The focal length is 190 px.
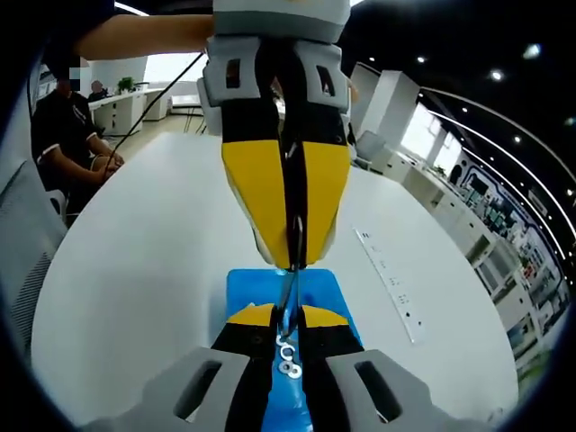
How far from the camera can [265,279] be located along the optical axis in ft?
0.634

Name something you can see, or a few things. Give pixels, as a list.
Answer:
- grey mesh chair (27, 243)

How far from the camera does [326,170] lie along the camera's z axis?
7.3 centimetres

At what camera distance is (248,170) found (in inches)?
2.59

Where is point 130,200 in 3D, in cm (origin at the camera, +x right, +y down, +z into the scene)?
(-29.3, -3.6, 25.8)

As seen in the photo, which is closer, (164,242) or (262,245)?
(262,245)

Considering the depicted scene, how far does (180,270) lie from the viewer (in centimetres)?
20.8

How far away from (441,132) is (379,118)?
99.66 inches

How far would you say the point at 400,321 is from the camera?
237mm

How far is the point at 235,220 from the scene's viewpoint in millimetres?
311

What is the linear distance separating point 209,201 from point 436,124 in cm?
594.2

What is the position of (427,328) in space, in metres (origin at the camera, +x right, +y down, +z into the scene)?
(0.248, 0.195, 0.233)

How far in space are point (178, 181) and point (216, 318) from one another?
11.62 inches

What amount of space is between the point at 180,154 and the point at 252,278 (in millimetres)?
440

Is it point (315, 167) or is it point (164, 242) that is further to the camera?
point (164, 242)

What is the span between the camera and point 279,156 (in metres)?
0.068

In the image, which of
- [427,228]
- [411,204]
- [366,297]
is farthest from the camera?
[411,204]

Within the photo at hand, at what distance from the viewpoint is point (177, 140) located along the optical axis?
1.671 feet
